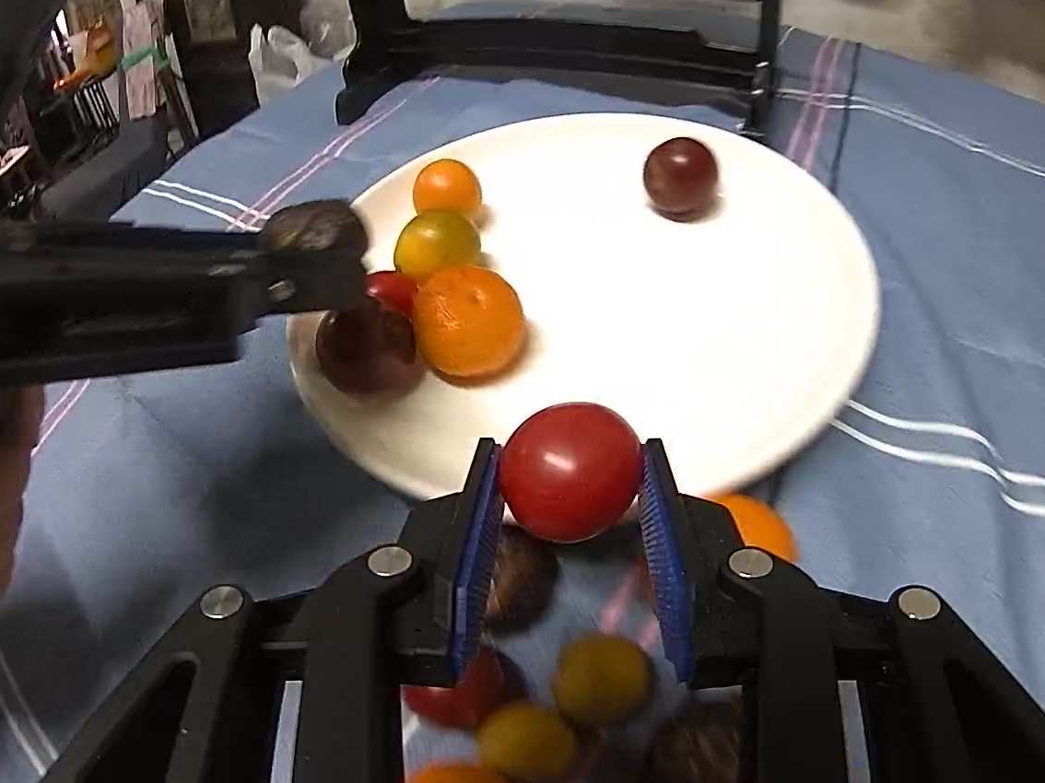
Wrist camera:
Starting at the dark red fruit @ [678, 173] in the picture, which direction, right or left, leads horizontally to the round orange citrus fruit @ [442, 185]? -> Left.
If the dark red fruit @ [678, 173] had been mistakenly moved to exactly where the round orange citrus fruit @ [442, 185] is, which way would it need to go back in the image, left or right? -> Right.
